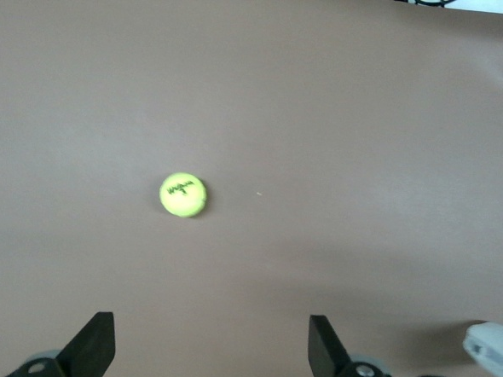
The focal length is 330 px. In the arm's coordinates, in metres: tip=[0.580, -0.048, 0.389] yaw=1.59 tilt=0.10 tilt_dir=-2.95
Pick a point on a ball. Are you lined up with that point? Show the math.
Ball: at (183, 195)
Spot straight below the gripper: (231, 248)
Gap right in the image ~ -0.069 m
Gap up in the image ~ 0.087 m
Image right, in the arm's axes = (cos(yaw), sin(yaw)) = (cos(1.59), sin(1.59)) = (-0.019, 1.000)
Image up, in the arm's axes = (-sin(yaw), cos(yaw)) = (-1.000, -0.019)
Move = gap right * image right + gap up * image up = -0.069 * (-0.019, 1.000) + 0.087 * (-1.000, -0.019) = (-0.086, -0.071) m
New position = tip + move = (0.580, -0.048) + (-0.086, -0.071) = (0.494, -0.119) m
Length of the move = sqrt((-0.086)**2 + (-0.071)**2) = 0.112 m
Lined up (within 0.02 m)? 0.112 >= 0.02, so no
